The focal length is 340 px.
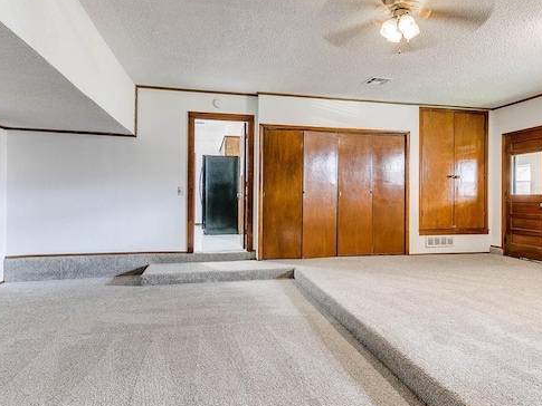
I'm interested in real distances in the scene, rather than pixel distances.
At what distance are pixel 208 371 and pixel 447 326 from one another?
169cm

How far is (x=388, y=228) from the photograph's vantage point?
5410 mm

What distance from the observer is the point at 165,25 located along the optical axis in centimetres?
308

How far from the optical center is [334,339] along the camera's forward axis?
262 centimetres

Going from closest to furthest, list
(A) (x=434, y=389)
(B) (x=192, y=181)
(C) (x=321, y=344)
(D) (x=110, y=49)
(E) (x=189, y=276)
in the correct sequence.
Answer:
1. (A) (x=434, y=389)
2. (C) (x=321, y=344)
3. (D) (x=110, y=49)
4. (E) (x=189, y=276)
5. (B) (x=192, y=181)

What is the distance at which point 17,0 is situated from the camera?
1881mm

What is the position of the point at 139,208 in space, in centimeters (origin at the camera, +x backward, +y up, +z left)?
(-497, -7, 185)

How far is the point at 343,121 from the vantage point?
5.28 meters

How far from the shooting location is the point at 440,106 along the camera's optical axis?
217 inches

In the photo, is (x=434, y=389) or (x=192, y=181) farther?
(x=192, y=181)

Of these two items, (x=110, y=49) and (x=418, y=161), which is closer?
(x=110, y=49)

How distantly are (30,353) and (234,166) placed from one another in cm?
532

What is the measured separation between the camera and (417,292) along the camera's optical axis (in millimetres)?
3255

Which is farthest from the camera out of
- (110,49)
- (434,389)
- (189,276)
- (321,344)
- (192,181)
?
(192,181)

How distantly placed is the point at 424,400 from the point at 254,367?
1.02 metres

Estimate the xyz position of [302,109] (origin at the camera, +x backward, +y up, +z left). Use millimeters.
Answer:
(-5174, 1429, -489)

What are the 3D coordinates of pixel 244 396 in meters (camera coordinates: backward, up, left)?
(-1.91, -1.07, 0.14)

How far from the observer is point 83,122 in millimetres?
4137

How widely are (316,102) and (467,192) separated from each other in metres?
3.00

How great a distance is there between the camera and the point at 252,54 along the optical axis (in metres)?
3.65

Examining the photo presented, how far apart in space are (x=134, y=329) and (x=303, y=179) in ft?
10.1

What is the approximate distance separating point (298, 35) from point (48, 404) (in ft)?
10.8

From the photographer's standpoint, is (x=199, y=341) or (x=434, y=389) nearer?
(x=434, y=389)
